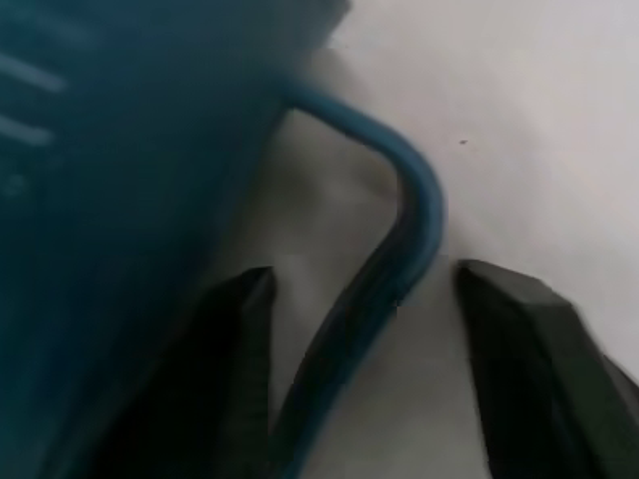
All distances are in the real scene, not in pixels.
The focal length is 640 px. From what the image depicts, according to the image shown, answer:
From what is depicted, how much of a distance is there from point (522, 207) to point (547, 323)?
0.099 feet

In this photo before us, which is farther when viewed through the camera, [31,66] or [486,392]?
[486,392]

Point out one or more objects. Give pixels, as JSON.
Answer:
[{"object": "thin loop handle", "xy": [392, 220]}]

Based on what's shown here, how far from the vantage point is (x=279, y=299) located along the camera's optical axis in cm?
10.1

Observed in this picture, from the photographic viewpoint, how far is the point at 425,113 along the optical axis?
0.099 meters

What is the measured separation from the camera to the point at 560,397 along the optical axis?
64 mm

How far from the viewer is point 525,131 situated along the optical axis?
0.097 metres

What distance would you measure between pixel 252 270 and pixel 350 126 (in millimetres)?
23

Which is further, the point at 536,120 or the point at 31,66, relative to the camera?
the point at 536,120

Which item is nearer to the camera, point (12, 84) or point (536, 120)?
point (12, 84)

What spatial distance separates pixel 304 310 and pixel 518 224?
36mm

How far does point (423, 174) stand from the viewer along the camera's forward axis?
0.095m

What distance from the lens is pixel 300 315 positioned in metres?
0.100

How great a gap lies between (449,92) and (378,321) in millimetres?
37

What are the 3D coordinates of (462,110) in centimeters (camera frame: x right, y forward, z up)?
(2.2, 9.8, 2.0)

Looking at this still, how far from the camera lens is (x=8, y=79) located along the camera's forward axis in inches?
2.21

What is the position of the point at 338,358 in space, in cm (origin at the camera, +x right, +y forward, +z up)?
(0.3, 9.3, -1.7)

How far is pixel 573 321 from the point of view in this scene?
0.239 ft
